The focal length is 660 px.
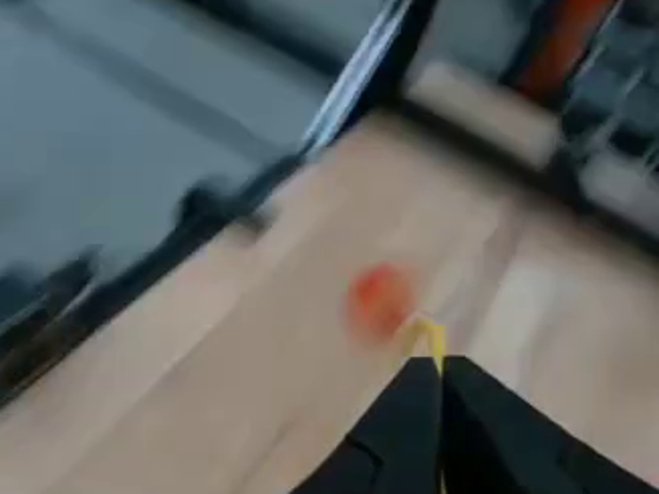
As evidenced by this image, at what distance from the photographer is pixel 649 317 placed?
50.8cm

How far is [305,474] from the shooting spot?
316mm

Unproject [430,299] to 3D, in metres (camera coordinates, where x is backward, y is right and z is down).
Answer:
(-0.443, 0.069, 0.036)

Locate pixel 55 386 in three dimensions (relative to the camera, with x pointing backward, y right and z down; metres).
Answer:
(-0.313, -0.129, 0.066)

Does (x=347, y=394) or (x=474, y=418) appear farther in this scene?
(x=347, y=394)

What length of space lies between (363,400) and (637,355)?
0.234 metres

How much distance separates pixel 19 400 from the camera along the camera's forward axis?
11.94 inches

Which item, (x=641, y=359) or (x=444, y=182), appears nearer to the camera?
(x=641, y=359)

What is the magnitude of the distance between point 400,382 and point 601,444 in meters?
0.351

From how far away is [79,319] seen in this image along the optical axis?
344 millimetres

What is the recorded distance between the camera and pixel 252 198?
1.494ft

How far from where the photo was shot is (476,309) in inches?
17.72

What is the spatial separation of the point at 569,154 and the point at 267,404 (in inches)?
15.40

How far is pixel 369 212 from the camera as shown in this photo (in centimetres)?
49.6

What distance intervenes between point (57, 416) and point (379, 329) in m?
0.188

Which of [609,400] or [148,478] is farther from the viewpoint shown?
[609,400]

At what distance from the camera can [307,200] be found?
0.485 meters

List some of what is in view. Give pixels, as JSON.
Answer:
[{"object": "thin yellow band", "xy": [426, 333]}]
